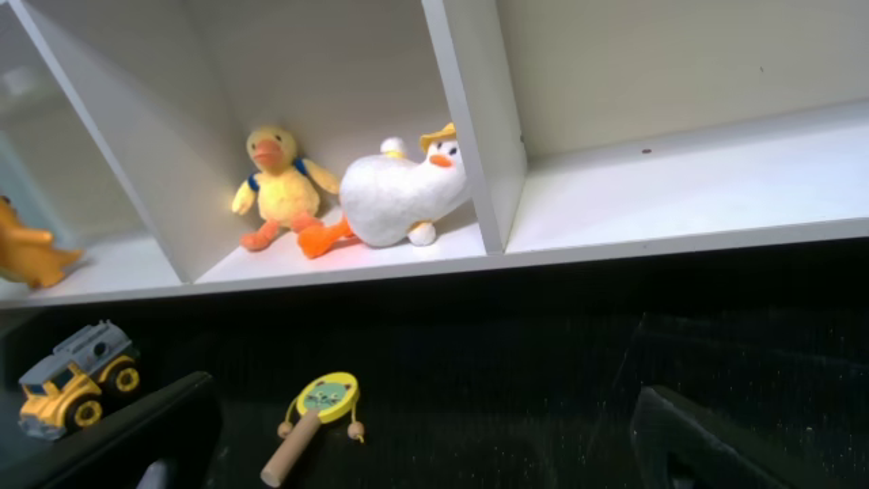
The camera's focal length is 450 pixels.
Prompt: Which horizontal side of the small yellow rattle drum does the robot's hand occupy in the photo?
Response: Right.

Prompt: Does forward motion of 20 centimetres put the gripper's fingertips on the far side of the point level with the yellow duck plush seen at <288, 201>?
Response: Nope.

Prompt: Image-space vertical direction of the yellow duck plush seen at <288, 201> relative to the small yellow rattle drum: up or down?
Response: Up.

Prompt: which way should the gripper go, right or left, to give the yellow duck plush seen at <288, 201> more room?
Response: Right.

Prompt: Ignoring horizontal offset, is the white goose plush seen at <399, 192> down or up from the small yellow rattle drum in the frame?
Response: Up.

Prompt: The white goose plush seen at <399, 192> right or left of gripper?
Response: Left.

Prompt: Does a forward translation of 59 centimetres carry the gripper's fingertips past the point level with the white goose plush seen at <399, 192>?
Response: Yep.

